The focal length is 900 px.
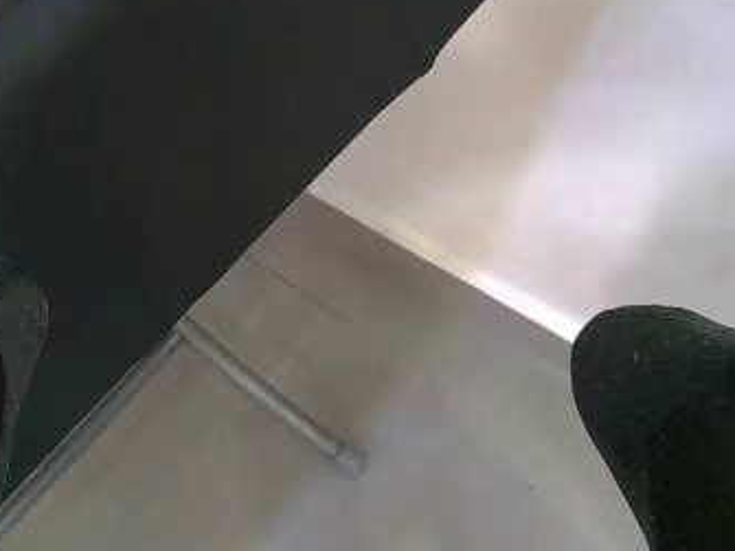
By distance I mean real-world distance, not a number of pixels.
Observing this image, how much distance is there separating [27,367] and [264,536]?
2.535ft

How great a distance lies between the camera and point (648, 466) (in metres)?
0.093

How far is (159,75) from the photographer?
0.846 ft

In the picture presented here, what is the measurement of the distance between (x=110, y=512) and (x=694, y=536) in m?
0.827

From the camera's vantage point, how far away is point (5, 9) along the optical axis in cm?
22.2

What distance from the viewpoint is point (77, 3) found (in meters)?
0.226

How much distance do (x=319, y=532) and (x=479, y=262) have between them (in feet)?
0.951

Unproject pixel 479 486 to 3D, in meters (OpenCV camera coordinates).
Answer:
(0.096, 0.186, 0.833)

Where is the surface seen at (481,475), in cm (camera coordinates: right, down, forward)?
(9.8, 17.7, 83.5)

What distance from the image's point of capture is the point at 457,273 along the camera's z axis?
2.965ft

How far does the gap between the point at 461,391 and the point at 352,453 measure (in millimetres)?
116

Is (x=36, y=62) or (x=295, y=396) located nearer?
(x=36, y=62)

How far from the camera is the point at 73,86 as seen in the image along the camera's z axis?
236mm

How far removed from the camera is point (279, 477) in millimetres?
845

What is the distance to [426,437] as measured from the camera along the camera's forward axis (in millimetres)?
846

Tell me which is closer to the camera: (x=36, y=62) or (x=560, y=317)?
(x=36, y=62)

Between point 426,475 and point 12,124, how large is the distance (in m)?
0.667

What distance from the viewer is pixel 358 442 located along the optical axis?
0.850m

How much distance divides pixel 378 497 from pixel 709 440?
0.776m

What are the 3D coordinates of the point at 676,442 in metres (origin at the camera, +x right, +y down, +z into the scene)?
(0.028, 0.015, 0.088)
